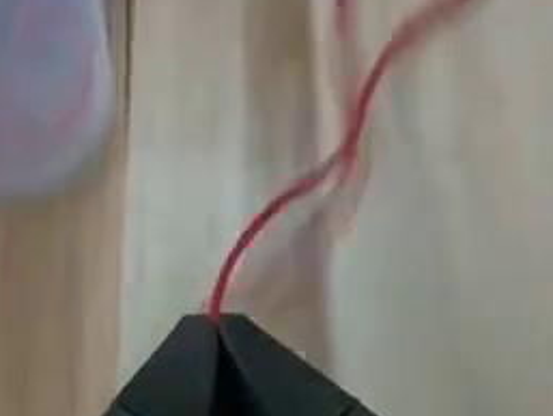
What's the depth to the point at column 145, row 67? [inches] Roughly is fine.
It's roughly 7 in from the lens.
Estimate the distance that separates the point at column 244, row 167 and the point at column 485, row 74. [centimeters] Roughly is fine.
Roughly 6 cm in a straight line.
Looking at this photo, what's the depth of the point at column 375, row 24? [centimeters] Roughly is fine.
It's 17 cm away.
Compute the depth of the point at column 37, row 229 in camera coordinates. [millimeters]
Around 149 mm.
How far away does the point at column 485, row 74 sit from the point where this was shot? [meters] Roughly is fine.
Roughly 0.17 m.
